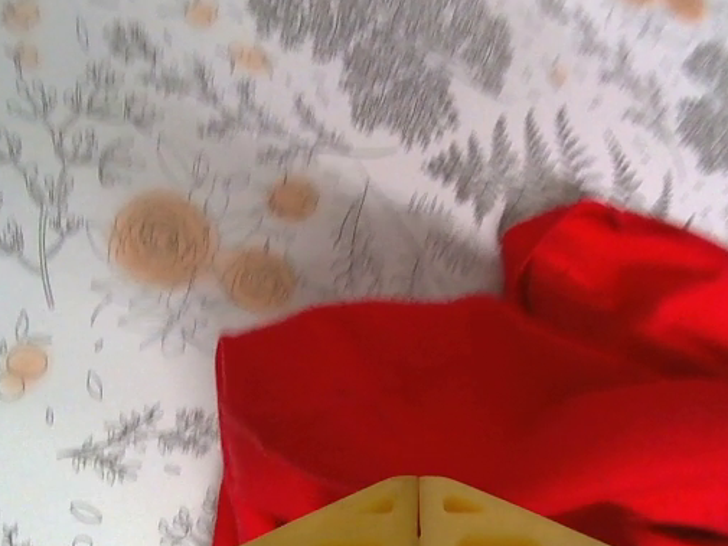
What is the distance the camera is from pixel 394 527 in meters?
0.07

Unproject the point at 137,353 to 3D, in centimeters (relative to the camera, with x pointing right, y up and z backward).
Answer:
(-8.7, -3.1, -22.1)

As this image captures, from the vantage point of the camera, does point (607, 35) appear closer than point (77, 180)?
No

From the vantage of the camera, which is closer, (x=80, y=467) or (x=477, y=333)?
(x=80, y=467)

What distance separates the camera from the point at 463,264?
26.2cm

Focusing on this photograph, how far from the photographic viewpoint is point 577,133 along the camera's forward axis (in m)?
0.29

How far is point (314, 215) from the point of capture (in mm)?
250

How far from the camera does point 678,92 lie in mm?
318

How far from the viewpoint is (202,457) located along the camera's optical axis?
218 millimetres

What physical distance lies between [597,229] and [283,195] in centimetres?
14.9

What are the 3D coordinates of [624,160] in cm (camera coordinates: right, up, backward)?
(14.2, 6.1, -29.8)

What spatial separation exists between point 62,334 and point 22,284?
24mm

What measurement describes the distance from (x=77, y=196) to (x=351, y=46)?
0.455 ft

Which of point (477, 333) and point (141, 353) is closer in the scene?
point (141, 353)

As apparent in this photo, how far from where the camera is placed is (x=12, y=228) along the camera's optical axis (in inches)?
8.72

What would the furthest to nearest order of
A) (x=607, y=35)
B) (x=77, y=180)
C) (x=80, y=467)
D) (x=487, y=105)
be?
(x=607, y=35), (x=487, y=105), (x=77, y=180), (x=80, y=467)

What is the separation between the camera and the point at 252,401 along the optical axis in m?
0.21

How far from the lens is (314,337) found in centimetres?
22.5

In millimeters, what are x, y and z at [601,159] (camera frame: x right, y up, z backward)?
(128, 61, -295)

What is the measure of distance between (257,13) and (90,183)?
0.354 ft

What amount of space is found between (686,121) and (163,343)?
304 millimetres

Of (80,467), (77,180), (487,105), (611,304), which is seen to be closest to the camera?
(80,467)

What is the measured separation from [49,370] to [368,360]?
0.12m
